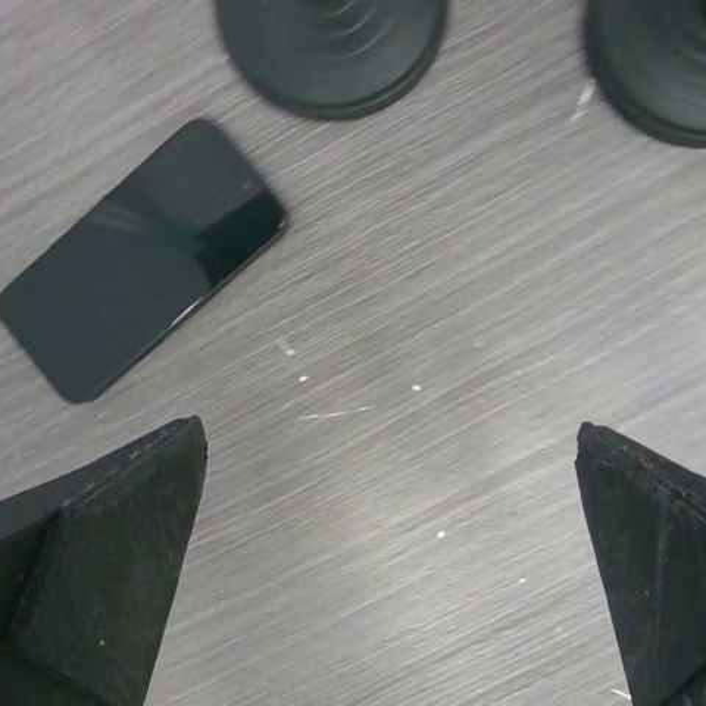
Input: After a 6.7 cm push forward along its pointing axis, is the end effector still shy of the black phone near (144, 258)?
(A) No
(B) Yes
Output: B
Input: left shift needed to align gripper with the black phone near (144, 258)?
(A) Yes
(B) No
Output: A
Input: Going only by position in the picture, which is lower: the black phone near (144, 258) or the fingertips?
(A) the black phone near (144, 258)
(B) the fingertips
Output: B
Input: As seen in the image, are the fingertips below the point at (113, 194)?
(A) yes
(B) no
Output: A
